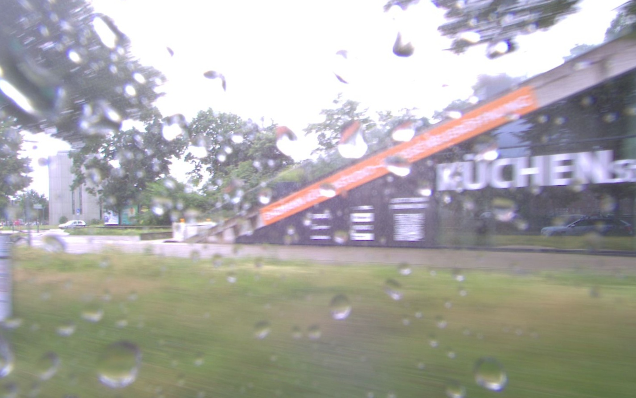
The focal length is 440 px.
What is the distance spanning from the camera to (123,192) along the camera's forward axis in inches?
2249

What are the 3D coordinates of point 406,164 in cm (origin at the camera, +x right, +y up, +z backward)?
(335, 124, -1681)

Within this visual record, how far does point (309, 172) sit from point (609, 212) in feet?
53.2

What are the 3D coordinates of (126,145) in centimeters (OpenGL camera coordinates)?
(-2554, 683, -5853)

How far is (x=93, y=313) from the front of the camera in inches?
222

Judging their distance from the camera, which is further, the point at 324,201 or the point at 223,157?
the point at 223,157

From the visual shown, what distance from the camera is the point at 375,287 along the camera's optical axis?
7.59 metres

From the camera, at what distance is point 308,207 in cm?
1923

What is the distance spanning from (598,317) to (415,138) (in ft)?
39.3

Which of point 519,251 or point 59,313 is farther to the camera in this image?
point 519,251

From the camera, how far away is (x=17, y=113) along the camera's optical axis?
24.7 feet

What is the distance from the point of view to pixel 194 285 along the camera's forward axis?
7.50m

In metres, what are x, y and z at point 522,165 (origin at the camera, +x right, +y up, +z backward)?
(6.65, 1.03, -14.53)

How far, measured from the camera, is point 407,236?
1670 cm

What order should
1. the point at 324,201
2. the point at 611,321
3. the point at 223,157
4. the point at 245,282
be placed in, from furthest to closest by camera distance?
the point at 223,157 → the point at 324,201 → the point at 245,282 → the point at 611,321

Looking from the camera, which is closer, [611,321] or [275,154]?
[611,321]

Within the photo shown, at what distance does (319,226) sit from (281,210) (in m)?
2.15

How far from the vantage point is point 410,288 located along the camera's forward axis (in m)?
7.02

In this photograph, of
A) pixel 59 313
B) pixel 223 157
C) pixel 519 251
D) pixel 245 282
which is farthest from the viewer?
pixel 223 157

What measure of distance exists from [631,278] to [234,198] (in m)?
45.1

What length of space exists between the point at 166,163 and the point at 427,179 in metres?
49.1

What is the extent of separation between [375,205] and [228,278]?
10.1 meters

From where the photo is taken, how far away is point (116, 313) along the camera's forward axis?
5.83m
